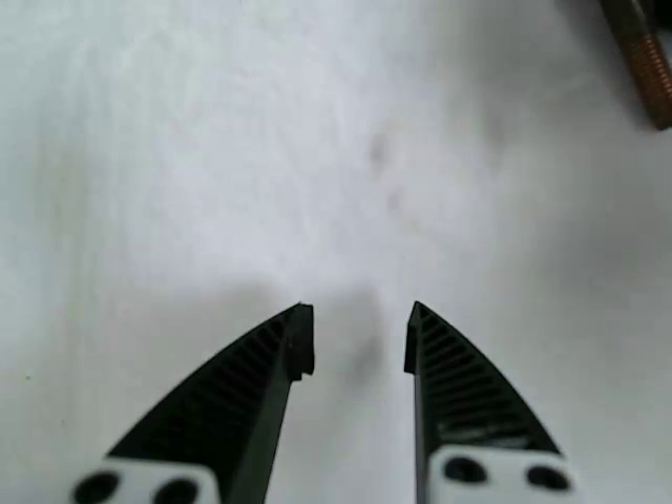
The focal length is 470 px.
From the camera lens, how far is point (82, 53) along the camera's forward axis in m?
0.166

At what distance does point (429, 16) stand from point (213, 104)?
0.250ft

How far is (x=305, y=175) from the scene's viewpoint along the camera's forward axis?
0.150 metres

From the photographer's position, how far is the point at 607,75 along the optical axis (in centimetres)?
14.6

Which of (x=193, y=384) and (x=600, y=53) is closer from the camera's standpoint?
(x=193, y=384)

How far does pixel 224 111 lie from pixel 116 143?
0.038 m

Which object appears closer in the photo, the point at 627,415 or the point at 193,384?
the point at 193,384

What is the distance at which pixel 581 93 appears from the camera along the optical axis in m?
0.145

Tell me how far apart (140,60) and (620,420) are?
18.6 cm

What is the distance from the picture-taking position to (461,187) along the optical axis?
0.473 ft

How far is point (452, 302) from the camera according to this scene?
0.459ft

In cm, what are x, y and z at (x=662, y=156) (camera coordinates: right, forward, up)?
(9.6, 13.9, 2.8)

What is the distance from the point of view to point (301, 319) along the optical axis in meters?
0.124

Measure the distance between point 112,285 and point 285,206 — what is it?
0.060m

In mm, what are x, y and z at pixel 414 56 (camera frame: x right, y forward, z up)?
(25, 152, 63)

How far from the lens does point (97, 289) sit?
0.498 feet

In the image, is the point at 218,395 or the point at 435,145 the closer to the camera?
the point at 218,395
